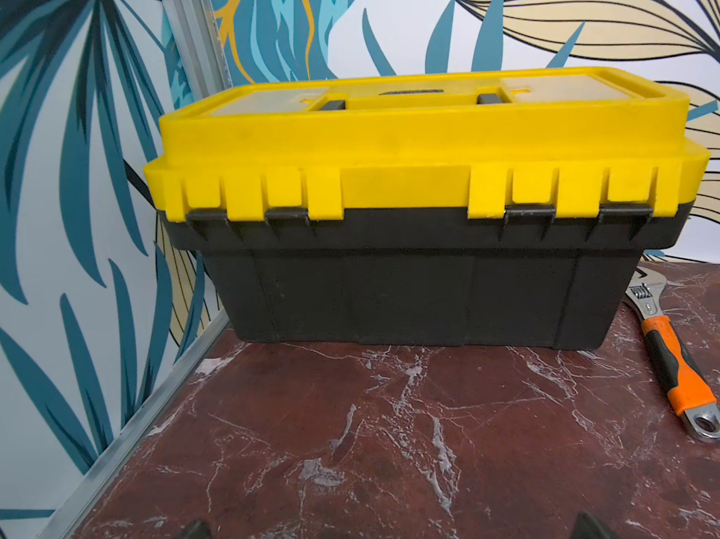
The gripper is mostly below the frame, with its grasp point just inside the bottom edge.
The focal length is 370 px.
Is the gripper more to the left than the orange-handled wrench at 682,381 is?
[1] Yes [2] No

[1]

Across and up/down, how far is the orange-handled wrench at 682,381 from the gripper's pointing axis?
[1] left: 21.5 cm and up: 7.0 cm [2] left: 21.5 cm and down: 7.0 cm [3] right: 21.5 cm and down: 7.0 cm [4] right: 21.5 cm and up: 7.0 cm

[3]

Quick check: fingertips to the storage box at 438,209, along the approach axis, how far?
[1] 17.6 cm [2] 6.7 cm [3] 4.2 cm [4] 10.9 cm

[1]

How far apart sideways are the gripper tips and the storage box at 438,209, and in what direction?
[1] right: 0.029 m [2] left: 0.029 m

[1]

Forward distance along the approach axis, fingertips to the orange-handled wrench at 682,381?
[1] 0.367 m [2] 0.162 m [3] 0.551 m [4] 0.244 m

[2]

